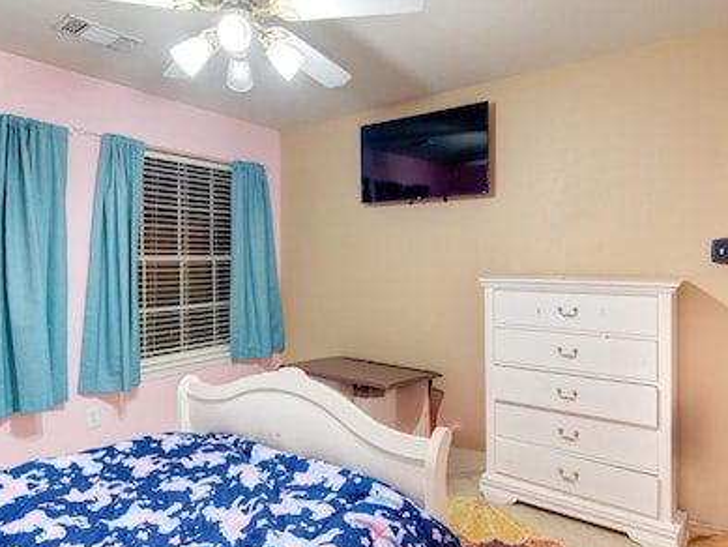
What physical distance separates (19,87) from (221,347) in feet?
6.92

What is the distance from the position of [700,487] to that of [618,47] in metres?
2.26

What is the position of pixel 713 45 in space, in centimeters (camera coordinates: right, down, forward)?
(166, -109, 249)

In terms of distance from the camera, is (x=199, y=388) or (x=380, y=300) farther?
(x=380, y=300)

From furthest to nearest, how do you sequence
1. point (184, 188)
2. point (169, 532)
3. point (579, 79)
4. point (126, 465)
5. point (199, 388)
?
1. point (184, 188)
2. point (579, 79)
3. point (199, 388)
4. point (126, 465)
5. point (169, 532)

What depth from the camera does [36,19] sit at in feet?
7.21

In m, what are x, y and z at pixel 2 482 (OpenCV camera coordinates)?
(-1.23, 0.71, 1.64)

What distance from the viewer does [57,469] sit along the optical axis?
179cm

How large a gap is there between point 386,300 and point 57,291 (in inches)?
81.5

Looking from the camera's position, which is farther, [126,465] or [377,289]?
[377,289]

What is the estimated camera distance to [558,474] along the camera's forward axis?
2587 millimetres

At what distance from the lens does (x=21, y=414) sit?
2.60m

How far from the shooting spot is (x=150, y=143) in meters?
3.24

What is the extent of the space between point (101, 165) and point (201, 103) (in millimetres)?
839

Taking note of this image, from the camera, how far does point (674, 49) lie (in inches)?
102

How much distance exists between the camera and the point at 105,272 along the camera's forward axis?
2.95m

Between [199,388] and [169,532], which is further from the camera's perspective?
[199,388]

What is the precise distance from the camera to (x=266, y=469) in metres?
1.78

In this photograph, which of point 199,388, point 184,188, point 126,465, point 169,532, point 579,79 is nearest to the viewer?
point 169,532

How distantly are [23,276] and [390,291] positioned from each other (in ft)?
7.30

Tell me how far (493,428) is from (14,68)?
321 cm

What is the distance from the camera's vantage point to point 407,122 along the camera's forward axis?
3381mm

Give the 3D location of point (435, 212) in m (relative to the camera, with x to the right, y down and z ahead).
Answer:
(0.46, -0.40, 3.37)
